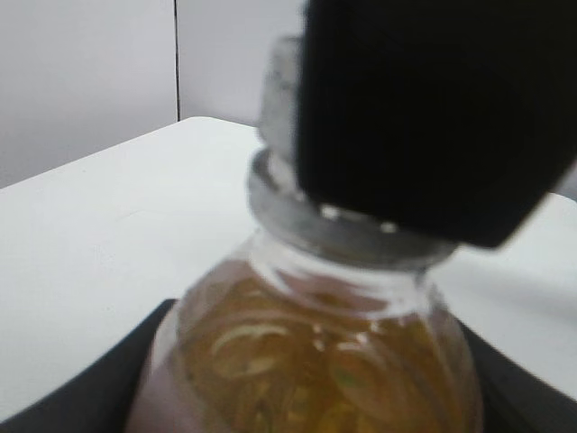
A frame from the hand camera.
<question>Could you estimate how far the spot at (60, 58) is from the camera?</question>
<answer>approximately 49.5 cm</answer>
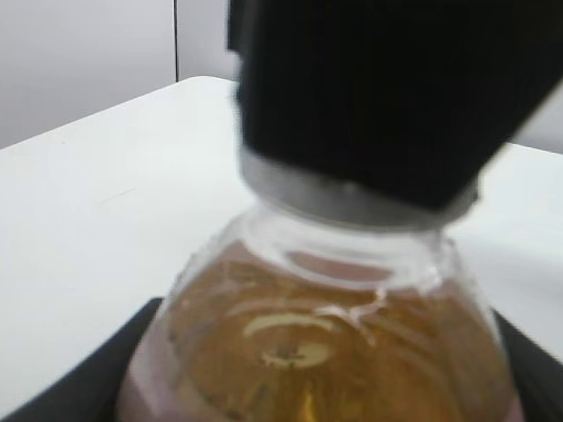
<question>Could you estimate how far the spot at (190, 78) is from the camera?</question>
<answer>approximately 61.0 cm</answer>
